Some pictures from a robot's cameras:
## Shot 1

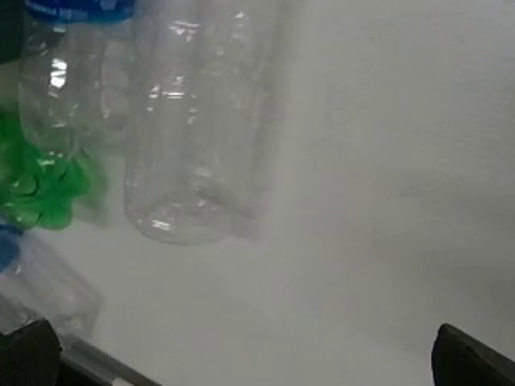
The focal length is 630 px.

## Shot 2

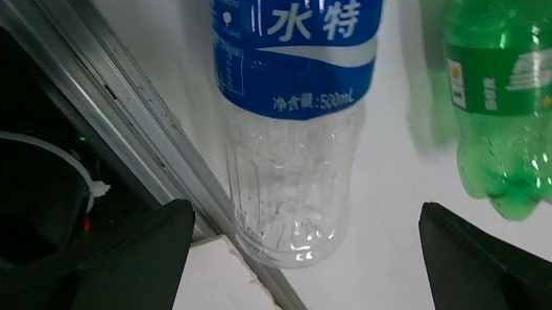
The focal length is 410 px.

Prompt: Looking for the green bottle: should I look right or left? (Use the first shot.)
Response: Left.

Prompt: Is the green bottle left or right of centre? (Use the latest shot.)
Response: Right.

